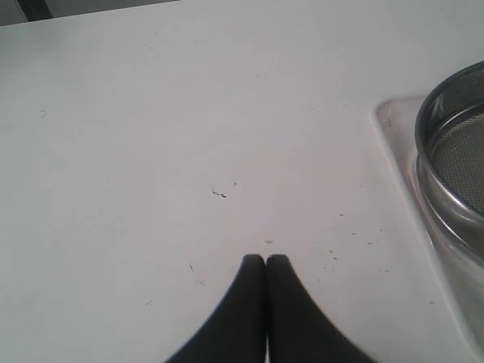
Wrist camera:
**Question:** Distance between end-effector fingertips and the sieve @ (x=455, y=204), in centimeters?
**Answer:** 16.2 cm

